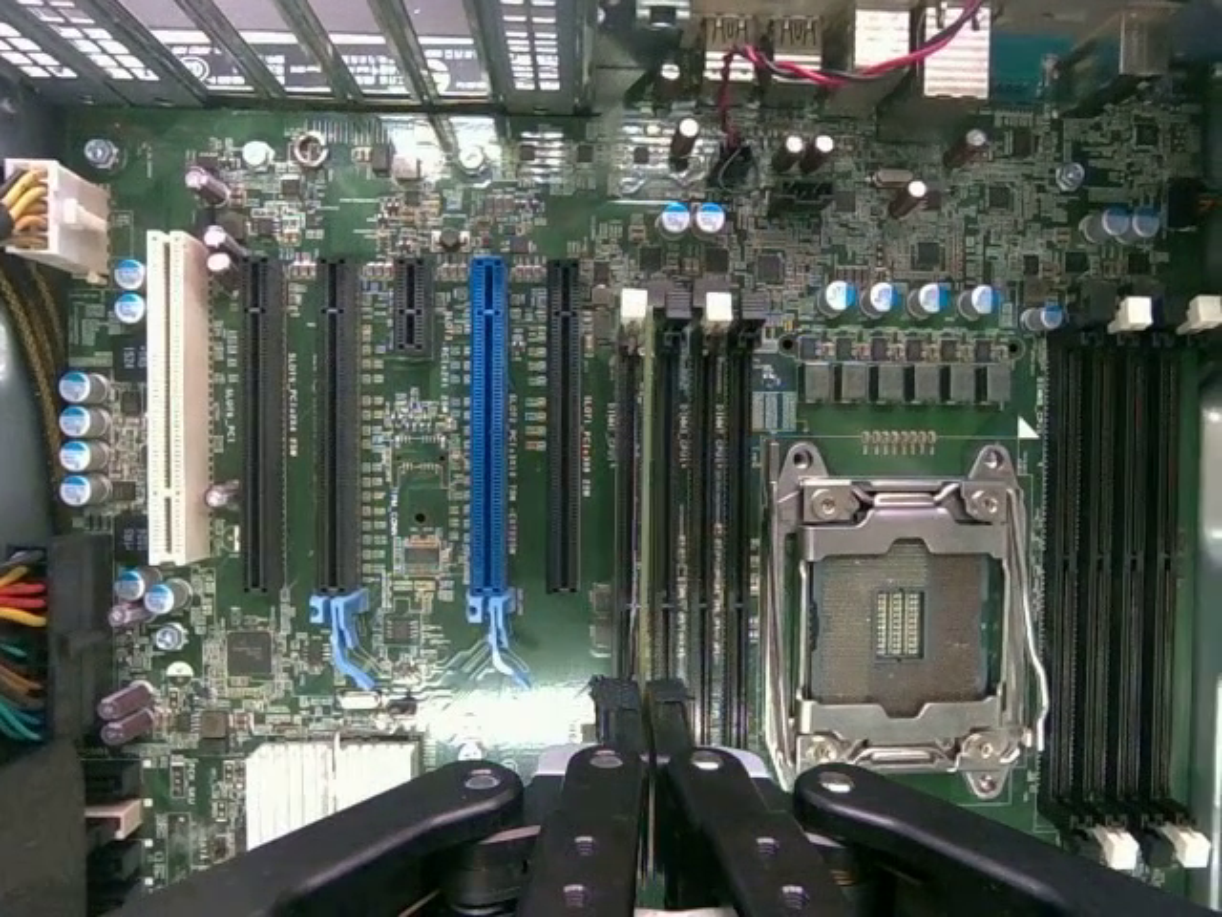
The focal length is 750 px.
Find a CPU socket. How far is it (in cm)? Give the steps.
Location: (898, 625)
Endpoints: (902, 769), (908, 478)
Size in the image = sqrt((908 - 902)^2 + (769 - 478)^2) = 291 px
Actual size: about 8.4 cm
Depth = focal length * actual size / size in the image = 750 * 8.4 / 291 = 21.6 cm
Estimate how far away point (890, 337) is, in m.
0.216
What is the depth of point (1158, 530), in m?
0.218
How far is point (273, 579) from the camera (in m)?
0.207
